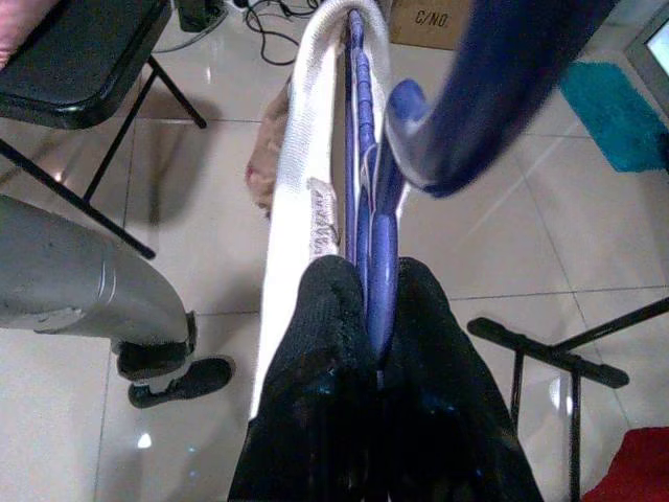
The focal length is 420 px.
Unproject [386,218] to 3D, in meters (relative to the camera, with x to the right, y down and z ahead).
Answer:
(0.010, -0.005, 0.078)

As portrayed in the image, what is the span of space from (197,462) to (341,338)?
845 mm

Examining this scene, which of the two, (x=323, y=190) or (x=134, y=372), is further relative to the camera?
(x=134, y=372)

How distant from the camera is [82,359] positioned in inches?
33.12

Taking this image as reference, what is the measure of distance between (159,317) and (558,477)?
2.883 ft

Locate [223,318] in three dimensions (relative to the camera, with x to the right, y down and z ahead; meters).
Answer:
(-0.238, 0.153, 0.907)

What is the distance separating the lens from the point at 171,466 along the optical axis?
0.763 metres

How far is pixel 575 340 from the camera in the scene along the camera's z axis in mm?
905

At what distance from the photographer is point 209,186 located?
3.531ft

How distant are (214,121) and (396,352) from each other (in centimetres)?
123.6

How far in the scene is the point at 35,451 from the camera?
0.754 metres

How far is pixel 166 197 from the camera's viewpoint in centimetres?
104.1

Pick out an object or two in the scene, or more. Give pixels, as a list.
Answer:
- cardboard box (431, 21)

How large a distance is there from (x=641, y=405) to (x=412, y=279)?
123.2 centimetres

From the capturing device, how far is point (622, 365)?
1049 millimetres

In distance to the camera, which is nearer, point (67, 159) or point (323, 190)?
point (323, 190)

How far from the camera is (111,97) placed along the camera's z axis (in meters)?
0.694

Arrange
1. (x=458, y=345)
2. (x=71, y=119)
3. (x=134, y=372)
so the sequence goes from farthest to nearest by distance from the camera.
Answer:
(x=71, y=119), (x=134, y=372), (x=458, y=345)
